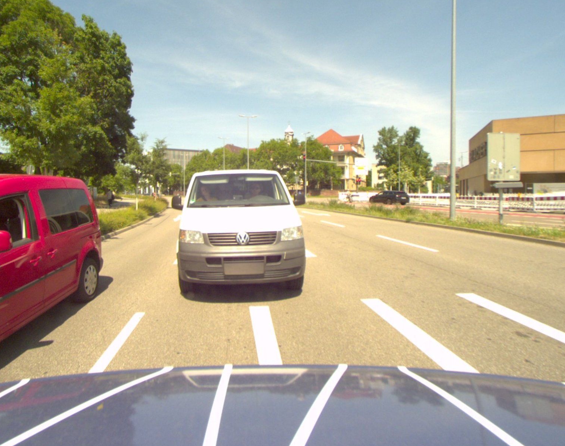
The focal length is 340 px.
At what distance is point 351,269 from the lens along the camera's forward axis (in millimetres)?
7464

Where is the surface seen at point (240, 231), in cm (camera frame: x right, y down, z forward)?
(-61, 11, 458)

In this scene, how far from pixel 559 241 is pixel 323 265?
287 inches

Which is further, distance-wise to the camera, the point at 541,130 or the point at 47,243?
the point at 541,130

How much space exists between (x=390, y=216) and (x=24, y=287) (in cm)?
1663

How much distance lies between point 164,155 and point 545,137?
32747mm

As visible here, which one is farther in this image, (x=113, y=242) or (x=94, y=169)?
(x=94, y=169)

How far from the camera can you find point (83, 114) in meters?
8.72

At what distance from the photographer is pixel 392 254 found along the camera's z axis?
911 cm

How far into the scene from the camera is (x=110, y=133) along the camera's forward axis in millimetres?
30450

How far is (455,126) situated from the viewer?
14643 mm

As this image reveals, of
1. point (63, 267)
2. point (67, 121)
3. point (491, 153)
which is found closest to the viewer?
point (63, 267)

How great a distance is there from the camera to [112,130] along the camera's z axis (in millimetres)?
30892

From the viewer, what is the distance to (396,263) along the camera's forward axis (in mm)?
8008

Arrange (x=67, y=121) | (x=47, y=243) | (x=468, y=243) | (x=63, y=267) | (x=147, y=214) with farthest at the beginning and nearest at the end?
1. (x=147, y=214)
2. (x=468, y=243)
3. (x=67, y=121)
4. (x=63, y=267)
5. (x=47, y=243)

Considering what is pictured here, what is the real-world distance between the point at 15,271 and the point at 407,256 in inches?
316

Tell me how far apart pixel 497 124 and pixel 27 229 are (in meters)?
37.0

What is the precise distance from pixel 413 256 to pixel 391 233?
457 cm

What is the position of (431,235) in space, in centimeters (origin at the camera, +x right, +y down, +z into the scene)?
(483, 36, 1244)

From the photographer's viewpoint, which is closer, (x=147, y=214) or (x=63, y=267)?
(x=63, y=267)

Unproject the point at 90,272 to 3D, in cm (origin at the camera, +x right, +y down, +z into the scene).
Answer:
(-288, 75, 472)

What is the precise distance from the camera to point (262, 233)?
4611 millimetres

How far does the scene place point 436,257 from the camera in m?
8.66
